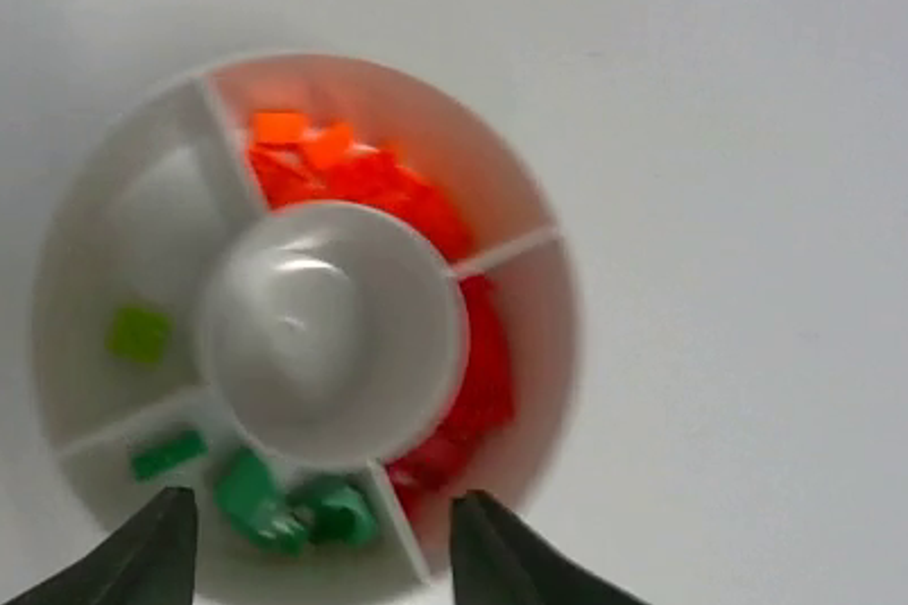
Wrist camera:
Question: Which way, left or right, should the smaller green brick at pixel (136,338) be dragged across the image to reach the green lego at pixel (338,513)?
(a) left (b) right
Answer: (b) right

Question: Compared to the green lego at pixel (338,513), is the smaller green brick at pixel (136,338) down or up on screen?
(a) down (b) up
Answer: (b) up

